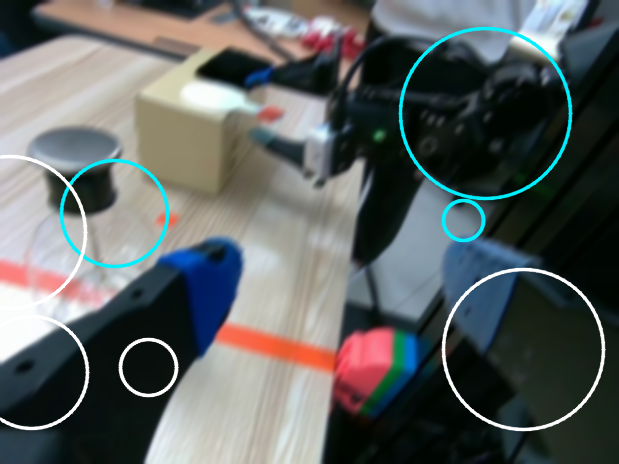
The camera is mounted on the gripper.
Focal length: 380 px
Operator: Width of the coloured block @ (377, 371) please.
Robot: 2.4 inches
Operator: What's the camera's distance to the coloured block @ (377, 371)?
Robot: 11.5 inches
